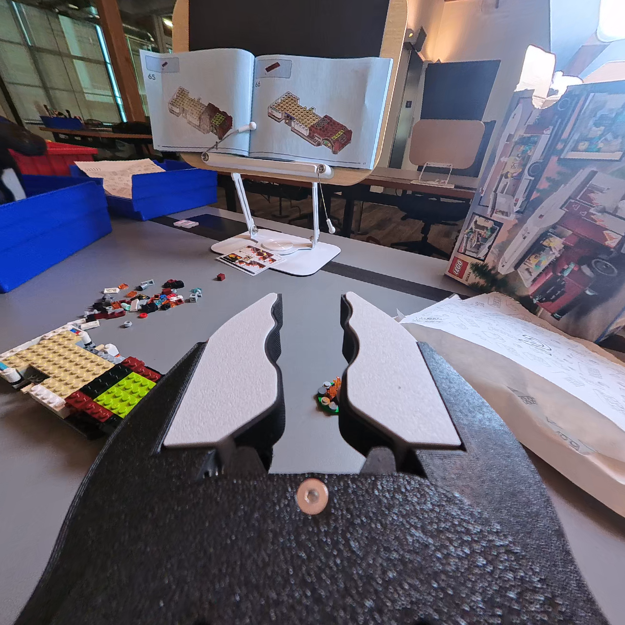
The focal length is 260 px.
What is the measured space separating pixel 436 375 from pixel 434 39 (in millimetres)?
6647

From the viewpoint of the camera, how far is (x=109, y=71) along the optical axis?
477.6 centimetres

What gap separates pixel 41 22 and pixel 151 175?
6.982 meters

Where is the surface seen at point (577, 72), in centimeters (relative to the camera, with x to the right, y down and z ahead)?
(40.4, -36.6, 40.0)

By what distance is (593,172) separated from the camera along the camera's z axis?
0.945 feet

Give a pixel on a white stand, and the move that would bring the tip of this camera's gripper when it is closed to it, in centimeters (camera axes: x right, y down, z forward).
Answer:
[287,250], offset (-4.8, -11.2, 36.6)

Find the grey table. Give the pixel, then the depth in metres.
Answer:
[304,277], 0.438 metres

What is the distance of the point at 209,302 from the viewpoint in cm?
35.7

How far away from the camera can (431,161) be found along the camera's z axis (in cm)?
148.1

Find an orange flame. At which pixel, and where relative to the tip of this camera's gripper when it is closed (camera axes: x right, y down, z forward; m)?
(331, 393), offset (0.017, 0.080, 0.087)

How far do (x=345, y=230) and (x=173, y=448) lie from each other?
219.4 centimetres

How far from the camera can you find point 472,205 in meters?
0.411

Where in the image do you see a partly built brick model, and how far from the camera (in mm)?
[77,375], 219 mm

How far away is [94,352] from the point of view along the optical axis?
0.811 feet

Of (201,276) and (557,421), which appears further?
(201,276)

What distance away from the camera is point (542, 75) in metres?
0.343

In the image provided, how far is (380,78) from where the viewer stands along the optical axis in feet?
1.105

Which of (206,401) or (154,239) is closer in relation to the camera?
(206,401)

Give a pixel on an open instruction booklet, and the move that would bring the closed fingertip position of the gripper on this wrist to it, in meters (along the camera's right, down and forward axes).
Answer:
[264, 104], offset (-0.068, -0.286, 0.228)

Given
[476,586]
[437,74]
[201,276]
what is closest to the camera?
[476,586]

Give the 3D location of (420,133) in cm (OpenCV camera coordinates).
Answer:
(58.0, -96.5, 141.4)

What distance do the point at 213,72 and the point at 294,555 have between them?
515mm
